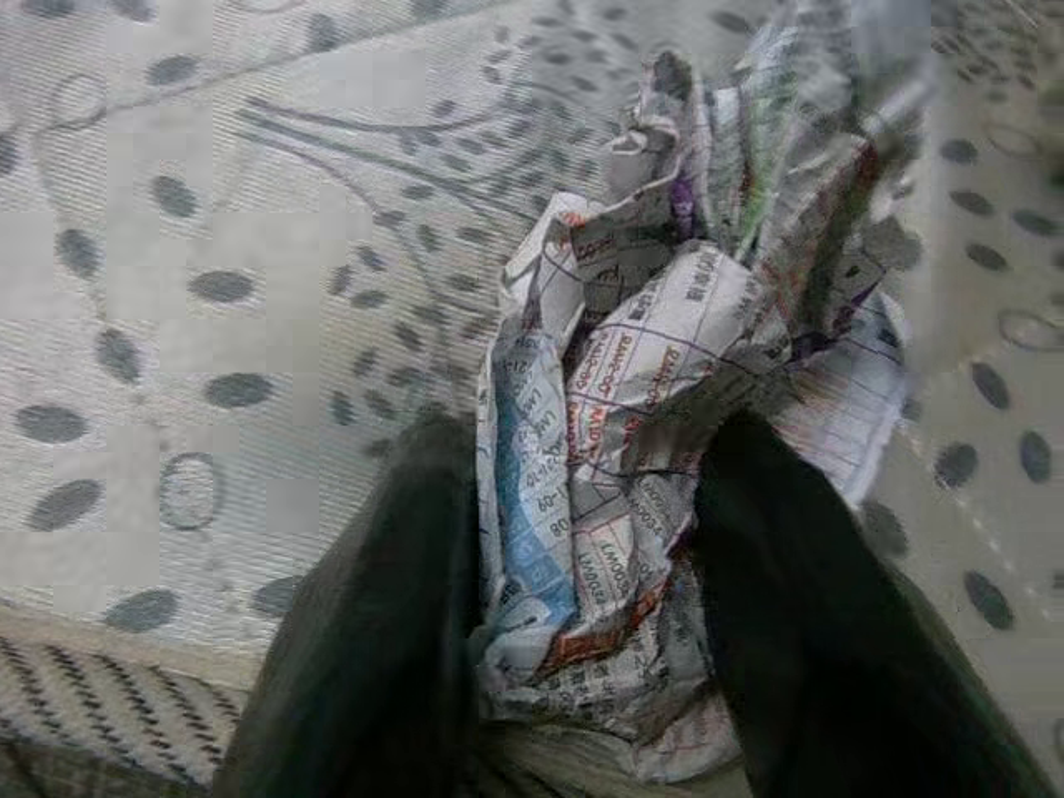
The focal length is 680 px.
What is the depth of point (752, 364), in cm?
8.4
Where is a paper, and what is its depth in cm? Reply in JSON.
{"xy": [677, 306], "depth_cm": 8.3}
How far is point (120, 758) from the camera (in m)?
0.068
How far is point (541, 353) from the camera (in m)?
0.088
